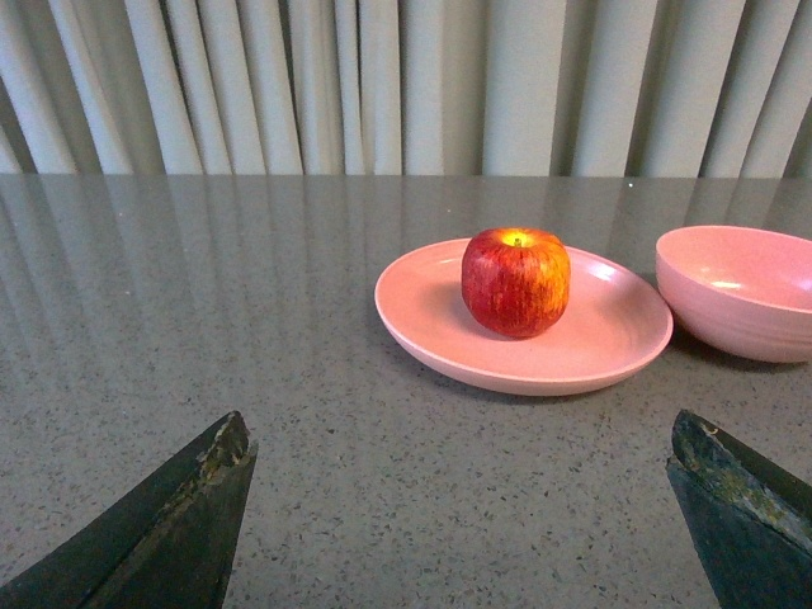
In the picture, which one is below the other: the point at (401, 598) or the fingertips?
The point at (401, 598)
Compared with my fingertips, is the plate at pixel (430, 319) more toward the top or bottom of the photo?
Top
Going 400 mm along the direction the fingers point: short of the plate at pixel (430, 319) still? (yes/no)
No
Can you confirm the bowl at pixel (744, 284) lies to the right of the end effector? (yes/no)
Yes
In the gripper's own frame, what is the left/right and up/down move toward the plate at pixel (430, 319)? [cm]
0.9 right, 11.1 down
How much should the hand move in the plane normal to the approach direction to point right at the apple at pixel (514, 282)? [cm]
5.5 right, 6.4 down
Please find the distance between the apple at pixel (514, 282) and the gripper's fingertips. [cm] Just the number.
20.5
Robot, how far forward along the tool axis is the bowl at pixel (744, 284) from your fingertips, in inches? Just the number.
10.5
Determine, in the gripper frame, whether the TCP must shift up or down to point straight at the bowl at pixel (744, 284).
down
